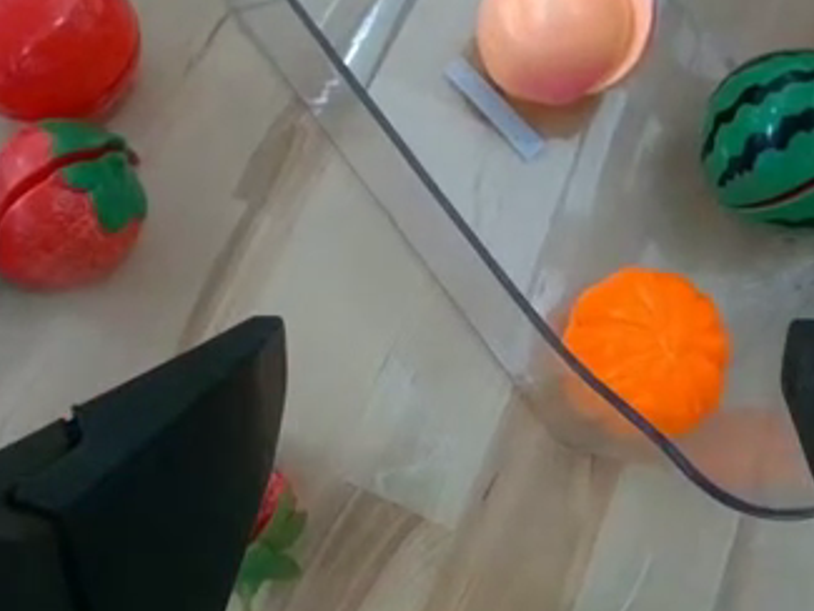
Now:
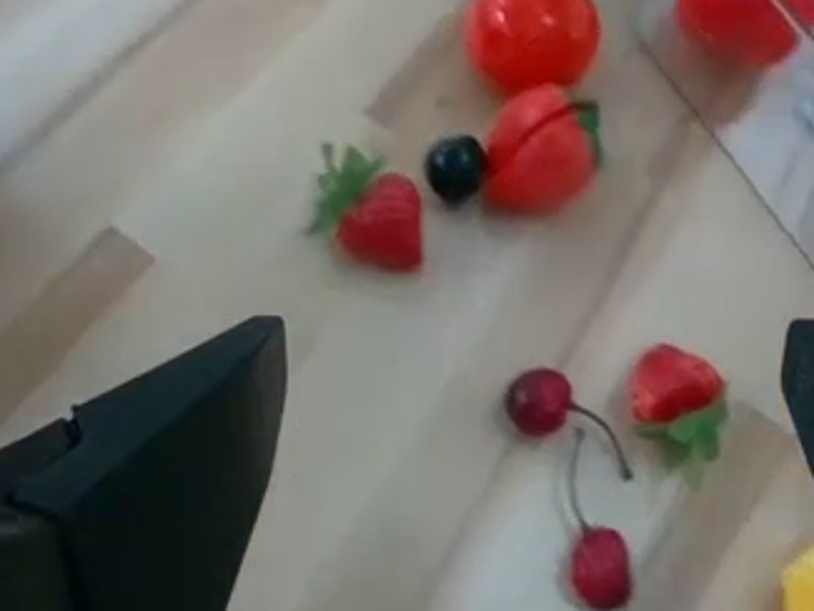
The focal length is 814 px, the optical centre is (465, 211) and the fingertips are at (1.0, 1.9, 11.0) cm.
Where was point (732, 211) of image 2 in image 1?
[349, 226]
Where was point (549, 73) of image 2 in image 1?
[59, 100]
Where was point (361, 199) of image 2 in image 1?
out of view
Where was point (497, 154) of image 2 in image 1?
out of view
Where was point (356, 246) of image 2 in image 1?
out of view
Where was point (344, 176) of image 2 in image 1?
out of view
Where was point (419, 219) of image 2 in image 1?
out of view
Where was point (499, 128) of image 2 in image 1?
out of view
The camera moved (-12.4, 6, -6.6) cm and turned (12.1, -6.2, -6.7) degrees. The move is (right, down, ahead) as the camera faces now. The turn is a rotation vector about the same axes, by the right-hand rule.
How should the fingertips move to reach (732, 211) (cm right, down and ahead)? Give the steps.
Match in image 1: (349, 226)
Lens distortion: small
Without the rotation = (349, 226) rotated by (-12.1, 6.2, 6.7) degrees = (425, 391)
Shift in x = 425 - 732 = -307 px
Pixels from centre = 425 - 465 = -40 px
Depth = (focal length * move right - pixels from centre * move ahead) / shift = (814 * (-12.4) - (-40) * (-6.6)) / (-307) = (-10093.6 - 264) / (-307) = -10357.6 / (-307) = 33.7 cm
Right of the camera = (x - centre x) * depth / focal length = (732 - 465) * 33.7 / 814 = 11.1 cm
Down from the camera = (y - centre y) * depth / focal length = (211 - 211) * 33.7 / 814 = 0.0 cm
From the fingertips = (right, down, depth) - fingertips = (11.1, 0.0, 33.7) - (1.0, 1.9, 11.0) = (10.1, -1.9, 22.7) cm
Between the fingers? no
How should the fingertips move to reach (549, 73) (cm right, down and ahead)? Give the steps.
Match in image 1: (59, 100)
Lens distortion: small
Without the rotation = (59, 100) rotated by (-12.1, 6.2, 6.7) degrees = (173, 235)
Shift in x = 173 - 549 = -376 px
Pixels from centre = 173 - 465 = -292 px
Depth = (focal length * move right - pixels from centre * move ahead) / shift = (814 * (-12.4) - (-292) * (-6.6)) / (-376) = (-10093.6 - 1927.2) / (-376) = -12020.8 / (-376) = 32.0 cm
Right of the camera = (x - centre x) * depth / focal length = (549 - 465) * 32.0 / 814 = 3.3 cm
Down from the camera = (y - centre y) * depth / focal length = (73 - 211) * 32.0 / 814 = -5.4 cm
From the fingertips = (right, down, depth) - fingertips = (3.3, -5.4, 32.0) - (1.0, 1.9, 11.0) = (2.3, -7.3, 21.0) cm
Between the fingers? no
